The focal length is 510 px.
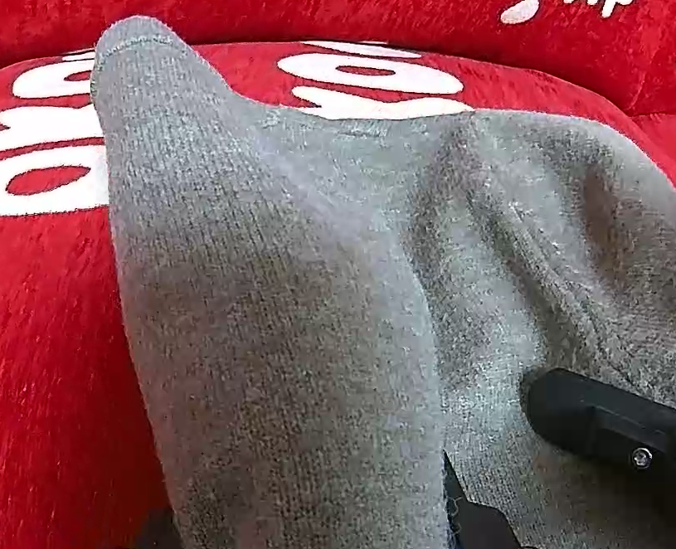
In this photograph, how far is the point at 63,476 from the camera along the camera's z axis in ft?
0.45

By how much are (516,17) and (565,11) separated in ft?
0.16

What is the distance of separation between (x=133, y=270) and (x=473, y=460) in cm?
8.7

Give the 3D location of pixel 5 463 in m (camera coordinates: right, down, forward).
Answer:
(-0.111, 0.060, 0.135)

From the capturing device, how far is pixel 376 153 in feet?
0.59

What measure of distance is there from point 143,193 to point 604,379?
124mm

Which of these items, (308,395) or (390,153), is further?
(390,153)

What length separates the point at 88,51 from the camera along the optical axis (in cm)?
34.6

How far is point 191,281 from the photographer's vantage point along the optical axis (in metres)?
0.09

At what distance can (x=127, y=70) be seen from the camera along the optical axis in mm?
134

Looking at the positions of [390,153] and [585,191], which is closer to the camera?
[585,191]

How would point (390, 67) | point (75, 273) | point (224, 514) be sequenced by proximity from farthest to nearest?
point (390, 67), point (75, 273), point (224, 514)

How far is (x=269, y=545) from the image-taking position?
0.221 ft

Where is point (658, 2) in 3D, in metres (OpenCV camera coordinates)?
(0.329, -0.291, 0.398)

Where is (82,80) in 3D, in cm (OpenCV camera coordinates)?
(-18.0, -14.4, 31.6)

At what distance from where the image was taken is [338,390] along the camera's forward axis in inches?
3.15

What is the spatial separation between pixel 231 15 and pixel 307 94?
0.10 meters

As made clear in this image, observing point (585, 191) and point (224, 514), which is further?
point (585, 191)

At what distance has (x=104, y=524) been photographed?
0.427 feet

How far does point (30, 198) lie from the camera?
21.9 cm

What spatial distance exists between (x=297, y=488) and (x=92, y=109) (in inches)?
11.55

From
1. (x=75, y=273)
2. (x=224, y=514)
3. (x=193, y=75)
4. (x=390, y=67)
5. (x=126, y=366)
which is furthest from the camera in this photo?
(x=390, y=67)

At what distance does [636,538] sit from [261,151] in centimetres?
13.3
